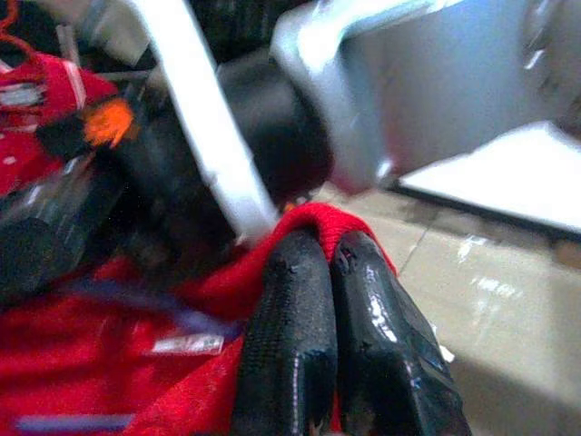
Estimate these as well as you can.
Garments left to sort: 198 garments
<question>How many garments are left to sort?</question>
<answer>198 garments</answer>
<question>Checking: how far is the spot at <117, 199> from my camera right now, in cm? Digits only.</question>
<answer>9.2</answer>
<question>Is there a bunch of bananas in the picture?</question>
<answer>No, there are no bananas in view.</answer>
<question>How far off is the spot at <241, 70> from whoever took this picture, in cm? Digits only.</question>
<answer>9.8</answer>
<question>How far away from the viewer does the red garment at <313, 223> sit, in cm? Digits only.</question>
<answer>8.5</answer>
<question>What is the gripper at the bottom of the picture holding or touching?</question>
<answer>Red fabric</answer>
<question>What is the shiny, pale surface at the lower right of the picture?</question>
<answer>It is a light-coloured tiled floor.</answer>
